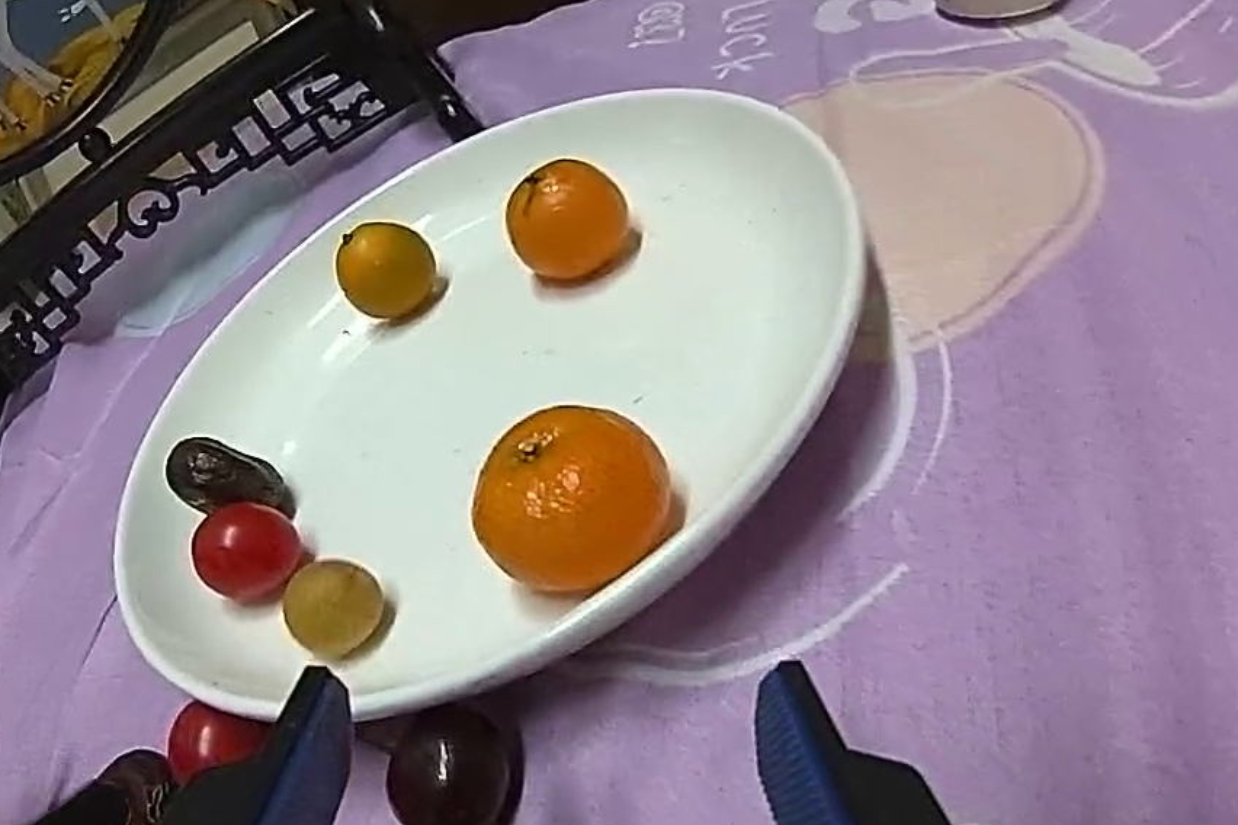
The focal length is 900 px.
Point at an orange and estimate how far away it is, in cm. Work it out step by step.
Position in the image: (567, 214)
Edges: (516, 251), (620, 189)
Size in the image = √((620 - 516)² + (251 - 189)²) = 121 px
Actual size ≈ 3.9 cm
Depth = focal length × actual size / size in the image = 900 × 3.9 / 121 = 29.0 cm
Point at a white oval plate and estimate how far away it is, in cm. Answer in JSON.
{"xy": [719, 339], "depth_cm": 25.1}
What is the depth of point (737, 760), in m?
0.17
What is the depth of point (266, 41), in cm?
44.5
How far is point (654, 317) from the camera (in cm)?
26.9
